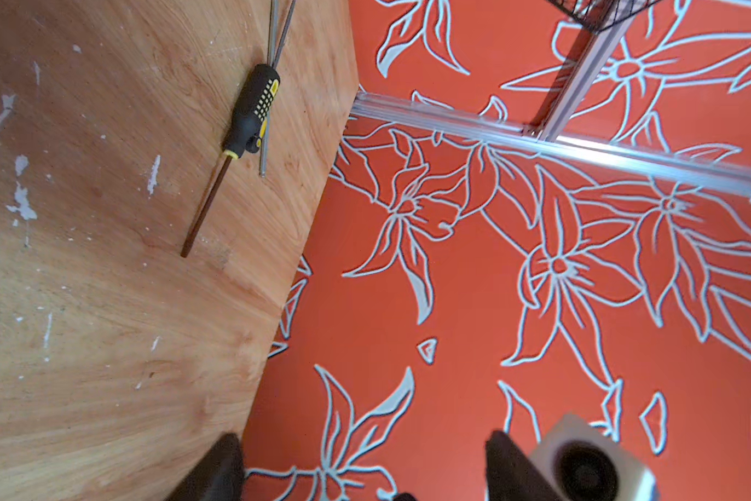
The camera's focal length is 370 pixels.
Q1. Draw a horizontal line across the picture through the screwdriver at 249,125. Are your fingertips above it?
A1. No.

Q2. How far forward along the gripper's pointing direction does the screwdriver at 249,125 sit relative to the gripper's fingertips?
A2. Estimated 30.2 centimeters.

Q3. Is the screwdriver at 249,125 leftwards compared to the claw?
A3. yes

